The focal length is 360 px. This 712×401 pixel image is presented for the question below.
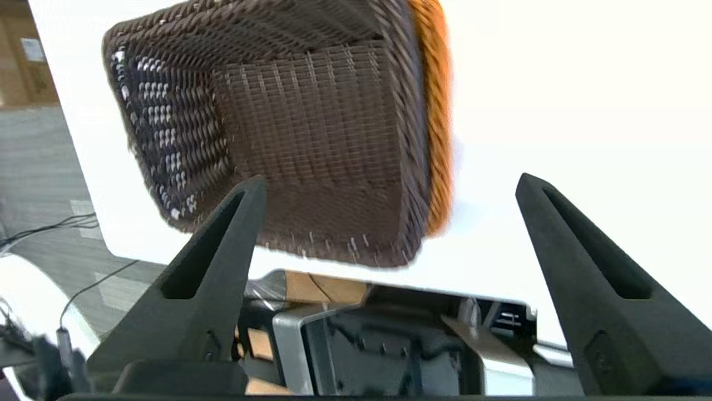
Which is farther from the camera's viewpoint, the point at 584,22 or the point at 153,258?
the point at 153,258

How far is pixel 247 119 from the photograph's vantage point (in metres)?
0.440

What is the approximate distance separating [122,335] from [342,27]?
316mm

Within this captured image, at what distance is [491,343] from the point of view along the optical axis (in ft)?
1.319

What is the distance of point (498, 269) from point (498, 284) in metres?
0.017

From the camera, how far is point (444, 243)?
0.408m

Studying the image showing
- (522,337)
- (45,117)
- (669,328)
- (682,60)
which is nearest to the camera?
(669,328)

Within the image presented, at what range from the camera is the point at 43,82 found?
115.1 cm

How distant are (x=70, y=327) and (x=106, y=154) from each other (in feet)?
1.688

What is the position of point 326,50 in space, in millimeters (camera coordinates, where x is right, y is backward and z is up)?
(-32, -372, 159)

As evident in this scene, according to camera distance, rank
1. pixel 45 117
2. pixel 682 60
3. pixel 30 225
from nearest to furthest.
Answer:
pixel 682 60 < pixel 45 117 < pixel 30 225

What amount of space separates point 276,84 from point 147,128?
14.4cm

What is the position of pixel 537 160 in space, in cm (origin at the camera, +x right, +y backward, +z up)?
(17.3, -34.3, 4.1)

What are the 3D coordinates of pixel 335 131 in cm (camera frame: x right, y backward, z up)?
(-2.3, -39.6, 7.9)

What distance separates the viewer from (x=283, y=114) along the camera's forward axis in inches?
16.45

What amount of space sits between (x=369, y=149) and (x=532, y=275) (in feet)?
0.702

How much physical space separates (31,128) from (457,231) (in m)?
2.848

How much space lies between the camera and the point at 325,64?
1.238 feet

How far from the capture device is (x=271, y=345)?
54.0cm

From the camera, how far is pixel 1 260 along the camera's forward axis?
0.978m

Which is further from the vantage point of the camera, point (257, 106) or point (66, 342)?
point (66, 342)

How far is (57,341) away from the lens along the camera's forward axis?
36.30 inches

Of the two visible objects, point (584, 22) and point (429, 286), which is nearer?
point (584, 22)
